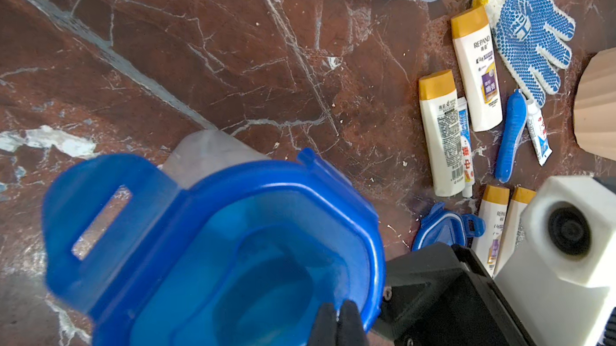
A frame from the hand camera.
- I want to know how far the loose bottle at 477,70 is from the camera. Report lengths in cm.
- 30.1cm.
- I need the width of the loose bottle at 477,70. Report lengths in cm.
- 3.7cm.
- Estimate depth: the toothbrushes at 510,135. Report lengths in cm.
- 36.9cm.
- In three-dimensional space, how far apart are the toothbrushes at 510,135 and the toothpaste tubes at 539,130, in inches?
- 2.3in.
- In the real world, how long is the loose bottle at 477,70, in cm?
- 11.9cm.
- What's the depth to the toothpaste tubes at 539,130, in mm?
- 394mm.
